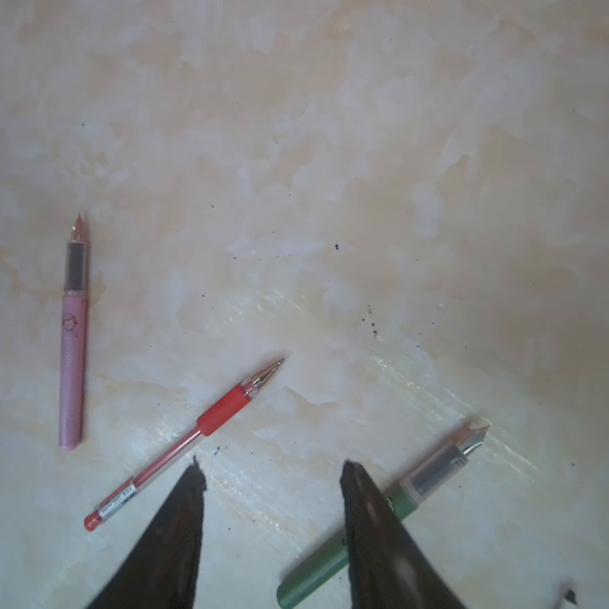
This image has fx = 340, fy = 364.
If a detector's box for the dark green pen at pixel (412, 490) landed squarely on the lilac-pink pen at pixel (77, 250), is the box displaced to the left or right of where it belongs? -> Left.
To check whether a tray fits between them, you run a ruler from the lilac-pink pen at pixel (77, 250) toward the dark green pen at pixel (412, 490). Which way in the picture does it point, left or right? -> Right.
